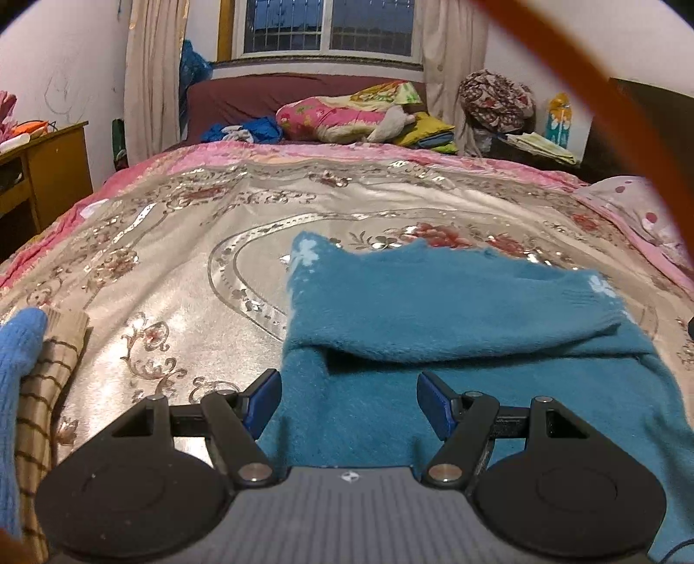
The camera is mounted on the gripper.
What's the depth of the surface at (270, 132) in this frame? 63.0 inches.
What's the depth of the surface at (513, 288) in this frame? 12.3 inches.
What's the depth of the surface at (313, 152) in this frame? 38.0 inches.
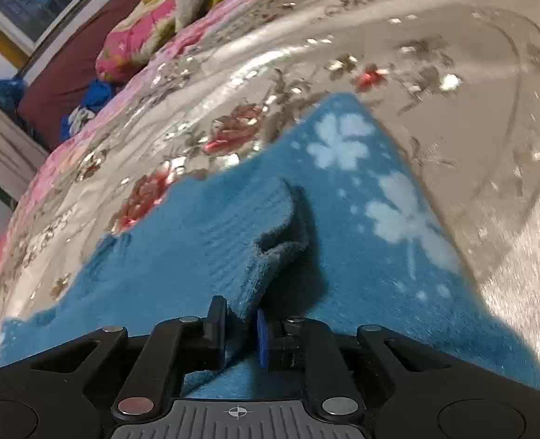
What's the depth of the surface at (421, 313) in this frame? 4.5 inches.
What's the depth of the surface at (179, 20) in this frame? 49.9 inches.
What's the depth of the surface at (211, 167) in this frame? 13.0 inches.
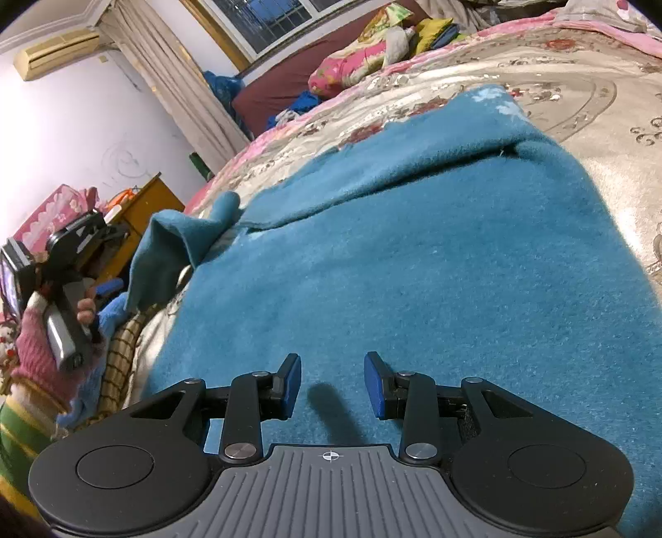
What's the depth of the surface at (133, 129) in this frame? 71.7 inches.
What's the depth of the surface at (96, 113) in this frame? 59.5 inches.
What's the depth of the surface at (424, 333) in this frame? 6.3 inches.
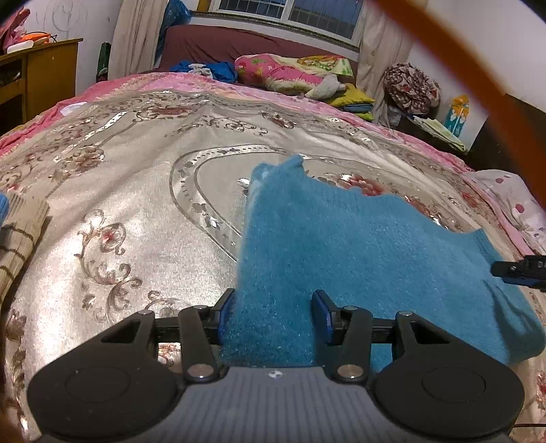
What's the depth of the surface at (308, 73) in this frame? 57.1 inches.
What's the depth of the surface at (304, 108) in this frame? 33.9 inches.
What's the depth of the surface at (248, 165) in this frame? 14.2 inches.
